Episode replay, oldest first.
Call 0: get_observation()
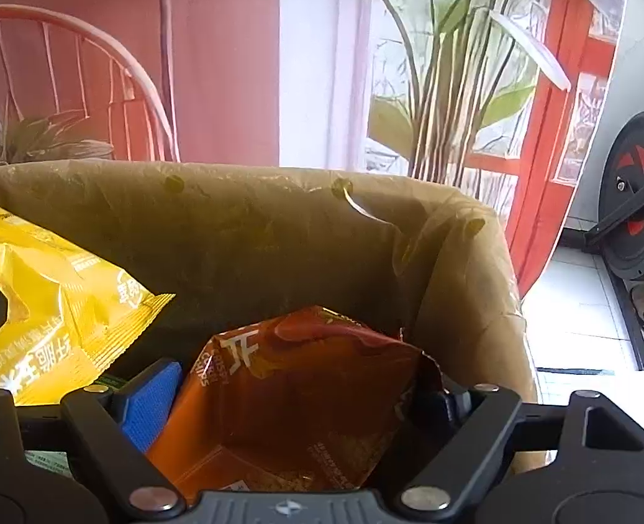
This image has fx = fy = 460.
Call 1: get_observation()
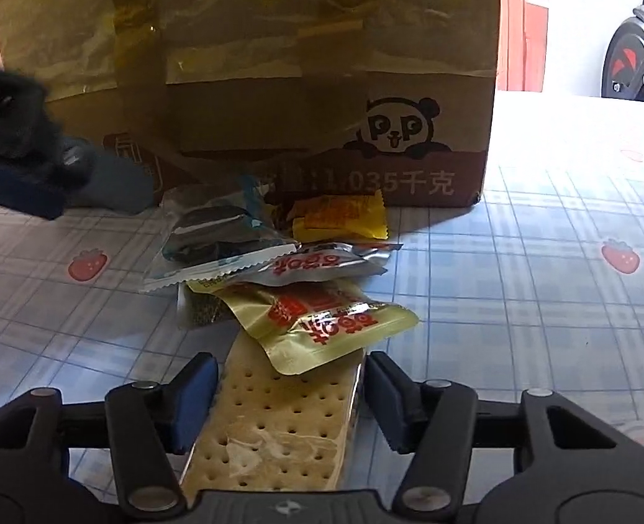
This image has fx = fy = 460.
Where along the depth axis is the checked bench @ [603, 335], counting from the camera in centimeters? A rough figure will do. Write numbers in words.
Seventeen centimetres
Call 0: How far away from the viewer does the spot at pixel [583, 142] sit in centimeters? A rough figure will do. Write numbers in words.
Forty-nine centimetres
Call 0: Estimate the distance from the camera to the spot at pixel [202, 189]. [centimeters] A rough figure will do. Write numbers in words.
Twenty-three centimetres
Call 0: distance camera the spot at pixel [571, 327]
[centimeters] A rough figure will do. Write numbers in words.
One hundred eleven centimetres
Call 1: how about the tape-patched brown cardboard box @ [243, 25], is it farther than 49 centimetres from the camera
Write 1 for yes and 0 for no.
0
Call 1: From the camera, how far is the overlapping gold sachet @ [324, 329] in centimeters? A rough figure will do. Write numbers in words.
Fourteen centimetres
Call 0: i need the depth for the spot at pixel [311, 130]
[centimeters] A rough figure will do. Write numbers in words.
Forty-seven centimetres
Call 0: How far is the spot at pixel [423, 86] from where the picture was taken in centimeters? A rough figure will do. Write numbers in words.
Forty-four centimetres
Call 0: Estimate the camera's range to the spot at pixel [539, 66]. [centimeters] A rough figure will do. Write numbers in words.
Forty-three centimetres
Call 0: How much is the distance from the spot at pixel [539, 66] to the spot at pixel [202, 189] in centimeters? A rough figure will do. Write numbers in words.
Forty centimetres
